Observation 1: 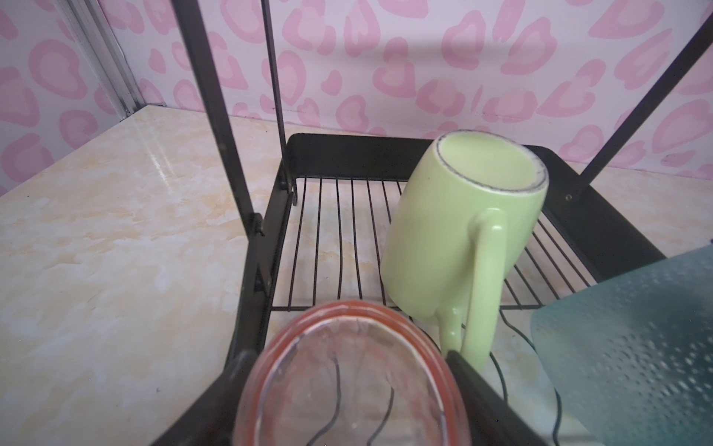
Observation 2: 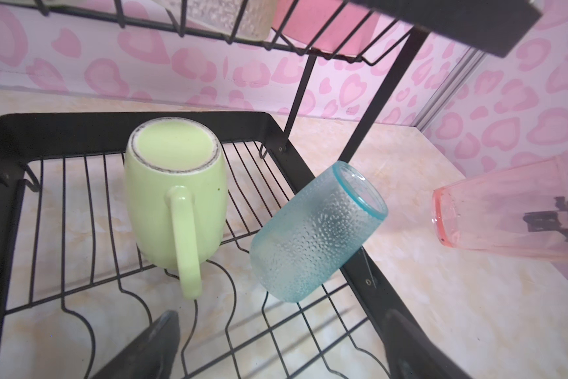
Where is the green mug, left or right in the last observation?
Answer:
Left
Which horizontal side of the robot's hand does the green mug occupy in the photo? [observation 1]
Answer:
Right
